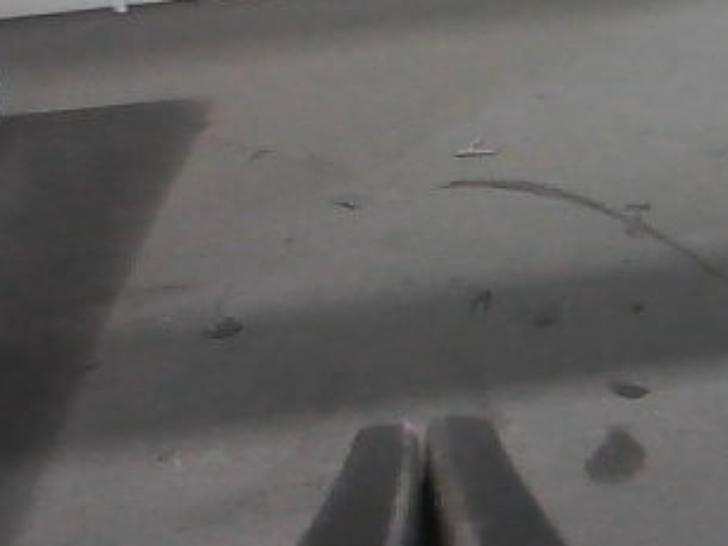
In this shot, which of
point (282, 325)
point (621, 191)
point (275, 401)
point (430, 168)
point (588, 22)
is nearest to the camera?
point (275, 401)

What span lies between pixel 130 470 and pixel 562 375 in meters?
0.152

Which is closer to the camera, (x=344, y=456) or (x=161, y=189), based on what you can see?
(x=344, y=456)

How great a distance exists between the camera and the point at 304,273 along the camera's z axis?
20.02 inches

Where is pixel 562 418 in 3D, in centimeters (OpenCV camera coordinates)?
(6.7, 4.9, 39.7)

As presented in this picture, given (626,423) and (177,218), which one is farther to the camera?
(177,218)

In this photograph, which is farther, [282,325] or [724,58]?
[724,58]

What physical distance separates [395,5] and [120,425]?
52.4cm

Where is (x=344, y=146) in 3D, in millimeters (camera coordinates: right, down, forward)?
(-10, -68, 632)

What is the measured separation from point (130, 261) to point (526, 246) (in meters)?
0.178

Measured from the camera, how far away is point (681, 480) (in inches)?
14.29

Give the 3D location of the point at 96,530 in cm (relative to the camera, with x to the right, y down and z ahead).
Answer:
(-8.2, 7.9, 37.5)

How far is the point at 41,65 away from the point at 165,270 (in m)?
0.349

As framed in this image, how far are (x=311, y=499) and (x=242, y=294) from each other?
0.143m

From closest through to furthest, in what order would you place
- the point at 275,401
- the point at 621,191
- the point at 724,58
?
the point at 275,401 → the point at 621,191 → the point at 724,58

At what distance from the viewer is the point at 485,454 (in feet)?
0.354

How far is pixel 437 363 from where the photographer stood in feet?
1.429

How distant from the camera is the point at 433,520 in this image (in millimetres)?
98

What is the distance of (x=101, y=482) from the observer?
396mm

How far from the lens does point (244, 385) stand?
1.432 feet

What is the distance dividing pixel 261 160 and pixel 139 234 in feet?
0.304

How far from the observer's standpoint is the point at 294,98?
0.711m

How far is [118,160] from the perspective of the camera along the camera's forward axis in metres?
0.646
